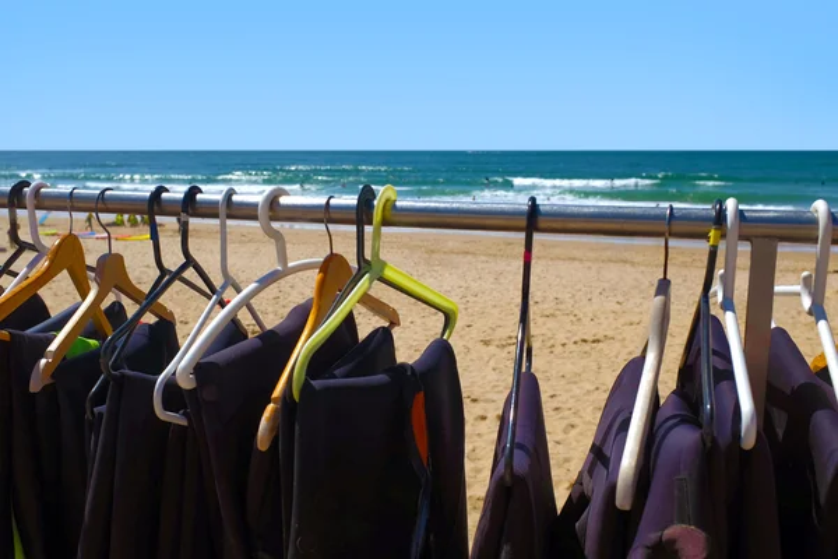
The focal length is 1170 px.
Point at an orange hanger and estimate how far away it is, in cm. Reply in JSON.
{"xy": [319, 312], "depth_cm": 123.9}
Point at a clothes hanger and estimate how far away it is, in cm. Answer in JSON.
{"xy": [647, 383], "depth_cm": 106.7}
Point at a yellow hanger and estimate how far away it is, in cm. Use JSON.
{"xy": [366, 285], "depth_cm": 119.0}
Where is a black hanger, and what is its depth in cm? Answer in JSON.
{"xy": [520, 344], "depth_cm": 114.3}
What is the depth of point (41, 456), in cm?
133.6
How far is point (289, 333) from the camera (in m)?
1.242
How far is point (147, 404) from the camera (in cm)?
119.3
